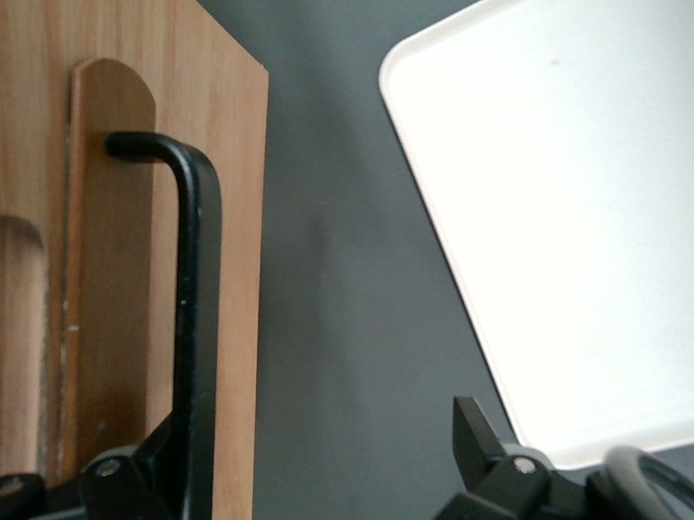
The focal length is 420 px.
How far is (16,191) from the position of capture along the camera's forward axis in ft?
0.357

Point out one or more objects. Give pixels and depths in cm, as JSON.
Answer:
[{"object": "handle", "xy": [194, 303], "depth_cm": 11.8}]

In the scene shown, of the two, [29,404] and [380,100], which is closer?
[29,404]

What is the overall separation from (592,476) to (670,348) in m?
0.308

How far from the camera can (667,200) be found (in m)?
0.323

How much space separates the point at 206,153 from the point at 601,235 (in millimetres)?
308

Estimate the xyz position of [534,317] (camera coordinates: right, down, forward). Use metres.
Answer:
(0.154, 0.048, 0.351)

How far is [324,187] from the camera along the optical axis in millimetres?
396

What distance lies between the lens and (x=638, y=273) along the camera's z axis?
1.083 feet

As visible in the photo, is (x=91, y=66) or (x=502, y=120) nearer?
(x=91, y=66)

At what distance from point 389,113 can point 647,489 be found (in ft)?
1.127

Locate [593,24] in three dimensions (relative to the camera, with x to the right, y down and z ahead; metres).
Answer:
(0.194, -0.190, 0.331)

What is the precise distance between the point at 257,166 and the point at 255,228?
3.4cm

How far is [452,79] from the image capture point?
36.1 centimetres

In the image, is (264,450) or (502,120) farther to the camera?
(264,450)

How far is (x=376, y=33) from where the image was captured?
37.6 cm

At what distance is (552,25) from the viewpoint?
1.112ft

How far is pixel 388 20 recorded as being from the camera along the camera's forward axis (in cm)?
37.3
